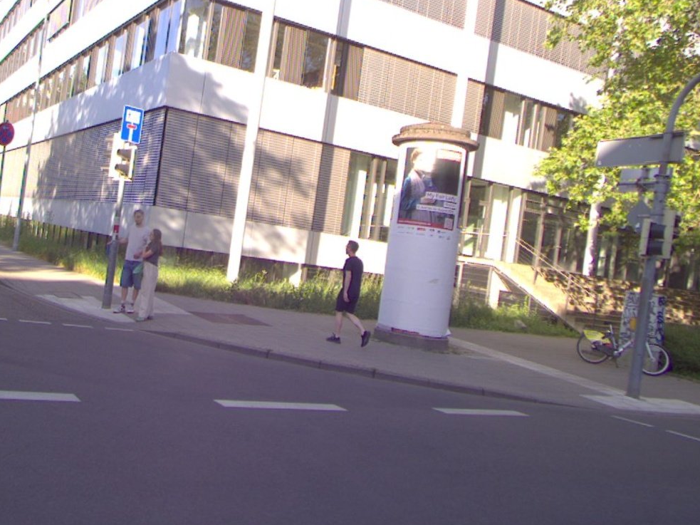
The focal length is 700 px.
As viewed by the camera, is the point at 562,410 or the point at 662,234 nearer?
the point at 562,410

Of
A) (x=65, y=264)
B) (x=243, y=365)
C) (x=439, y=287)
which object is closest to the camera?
(x=243, y=365)

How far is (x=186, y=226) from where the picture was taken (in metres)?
22.4

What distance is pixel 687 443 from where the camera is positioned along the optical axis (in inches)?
373

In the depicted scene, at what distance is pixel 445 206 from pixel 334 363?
450 cm

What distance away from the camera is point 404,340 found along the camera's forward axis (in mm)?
13720

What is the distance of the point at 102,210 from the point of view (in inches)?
1020

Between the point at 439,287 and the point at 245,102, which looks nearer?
the point at 439,287

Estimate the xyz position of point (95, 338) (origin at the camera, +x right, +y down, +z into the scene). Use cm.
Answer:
(-353, 103, 941)

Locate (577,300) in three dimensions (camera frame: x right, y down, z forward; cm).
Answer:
(737, 121, 2502)

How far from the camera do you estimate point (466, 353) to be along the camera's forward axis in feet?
47.4

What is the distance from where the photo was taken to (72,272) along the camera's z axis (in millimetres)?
17929

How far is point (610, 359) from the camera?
16.3 meters

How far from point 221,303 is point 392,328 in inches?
167

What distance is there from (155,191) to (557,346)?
490 inches

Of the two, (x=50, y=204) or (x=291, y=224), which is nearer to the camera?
(x=291, y=224)

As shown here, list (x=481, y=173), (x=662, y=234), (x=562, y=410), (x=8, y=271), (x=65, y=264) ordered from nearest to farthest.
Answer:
(x=562, y=410) < (x=662, y=234) < (x=8, y=271) < (x=65, y=264) < (x=481, y=173)

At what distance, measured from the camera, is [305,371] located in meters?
9.98

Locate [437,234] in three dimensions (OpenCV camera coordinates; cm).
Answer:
(160, -52, 1378)

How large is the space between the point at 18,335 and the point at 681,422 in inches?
372

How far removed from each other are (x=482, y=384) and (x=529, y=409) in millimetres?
1274

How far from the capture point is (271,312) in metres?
15.8

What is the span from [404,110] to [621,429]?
19.6 meters
